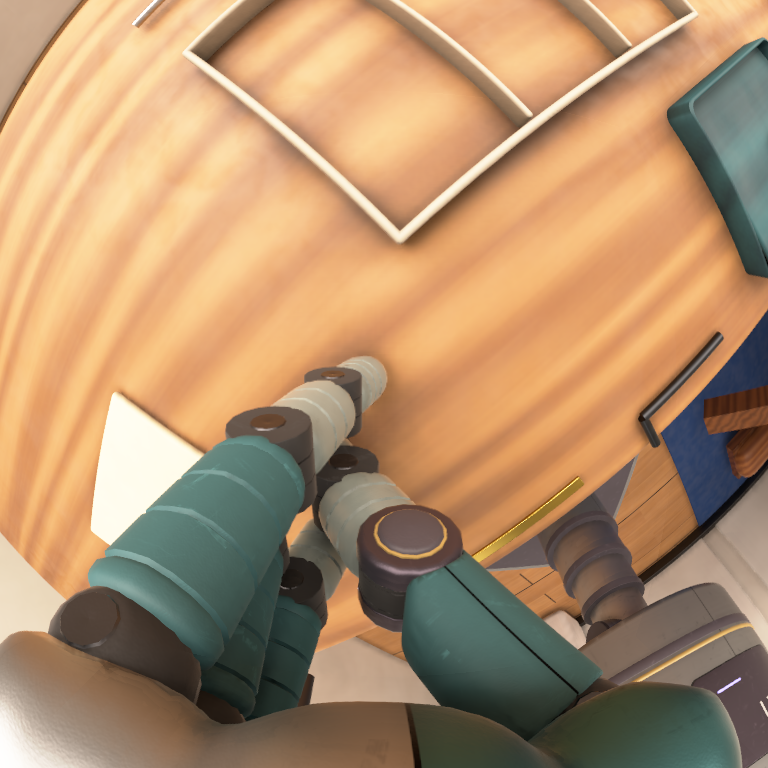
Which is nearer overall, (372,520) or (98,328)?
(372,520)

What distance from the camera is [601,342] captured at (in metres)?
0.20

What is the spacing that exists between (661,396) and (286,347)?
248 millimetres

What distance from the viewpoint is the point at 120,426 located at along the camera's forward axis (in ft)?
0.73

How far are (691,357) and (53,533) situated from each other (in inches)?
25.37

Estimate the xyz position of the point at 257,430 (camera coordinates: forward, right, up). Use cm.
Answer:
(10.8, -3.8, -1.4)

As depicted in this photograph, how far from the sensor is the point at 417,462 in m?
0.23

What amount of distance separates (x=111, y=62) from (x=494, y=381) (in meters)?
0.35

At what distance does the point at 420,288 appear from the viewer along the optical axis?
19.6 cm

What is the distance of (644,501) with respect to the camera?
123.2 centimetres

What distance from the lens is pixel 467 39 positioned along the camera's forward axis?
0.14 meters

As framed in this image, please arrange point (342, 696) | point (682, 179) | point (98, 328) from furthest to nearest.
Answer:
point (342, 696), point (98, 328), point (682, 179)

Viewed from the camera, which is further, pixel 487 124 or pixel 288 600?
pixel 487 124

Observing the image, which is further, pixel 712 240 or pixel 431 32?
pixel 712 240

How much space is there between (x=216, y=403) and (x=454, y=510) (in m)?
0.17

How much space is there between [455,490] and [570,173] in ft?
0.69

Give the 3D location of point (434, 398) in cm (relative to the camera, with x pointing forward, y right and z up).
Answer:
(21.7, 3.0, -0.9)

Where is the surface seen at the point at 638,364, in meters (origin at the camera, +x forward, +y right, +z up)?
(0.205, 0.167, 0.013)

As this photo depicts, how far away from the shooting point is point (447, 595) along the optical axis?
0.09m

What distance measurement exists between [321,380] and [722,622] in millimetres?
554

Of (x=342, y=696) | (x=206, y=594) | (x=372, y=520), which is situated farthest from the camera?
(x=342, y=696)

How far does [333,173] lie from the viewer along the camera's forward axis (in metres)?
0.16

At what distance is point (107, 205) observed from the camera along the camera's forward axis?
179 millimetres
